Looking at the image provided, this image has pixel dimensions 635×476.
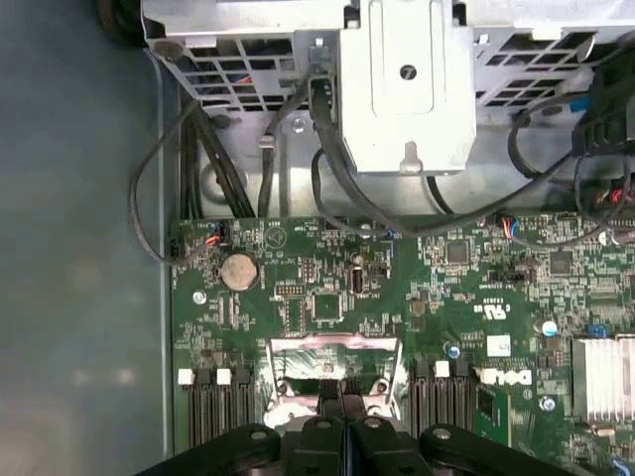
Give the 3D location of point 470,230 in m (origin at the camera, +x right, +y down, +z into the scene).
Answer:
(0.088, -0.007, 0.222)

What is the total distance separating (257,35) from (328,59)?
3.3cm

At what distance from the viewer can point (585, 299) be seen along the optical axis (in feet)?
0.721

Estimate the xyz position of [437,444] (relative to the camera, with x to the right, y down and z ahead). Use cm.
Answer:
(3.2, 5.3, 10.3)

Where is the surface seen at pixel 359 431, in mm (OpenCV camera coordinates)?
(13, 54, 111)

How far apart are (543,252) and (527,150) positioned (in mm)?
63

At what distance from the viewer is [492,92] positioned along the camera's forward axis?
0.207 metres

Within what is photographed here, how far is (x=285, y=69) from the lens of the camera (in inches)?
6.93

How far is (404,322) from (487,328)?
47 mm

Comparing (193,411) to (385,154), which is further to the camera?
(193,411)

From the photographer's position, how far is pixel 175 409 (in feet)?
0.722

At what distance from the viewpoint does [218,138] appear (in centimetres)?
24.2

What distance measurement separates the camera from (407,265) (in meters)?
0.222

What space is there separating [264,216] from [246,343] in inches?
2.91

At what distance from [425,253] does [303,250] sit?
0.069 m

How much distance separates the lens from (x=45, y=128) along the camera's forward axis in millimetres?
123

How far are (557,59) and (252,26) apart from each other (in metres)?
0.132

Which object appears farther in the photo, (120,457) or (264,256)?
(264,256)

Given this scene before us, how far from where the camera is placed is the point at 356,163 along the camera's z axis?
14.1 centimetres

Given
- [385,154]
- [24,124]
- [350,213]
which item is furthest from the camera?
[350,213]

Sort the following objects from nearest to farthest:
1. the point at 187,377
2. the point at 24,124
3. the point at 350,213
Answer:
1. the point at 24,124
2. the point at 187,377
3. the point at 350,213

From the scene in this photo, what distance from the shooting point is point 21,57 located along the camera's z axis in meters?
0.114

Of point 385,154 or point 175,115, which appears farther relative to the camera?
point 175,115
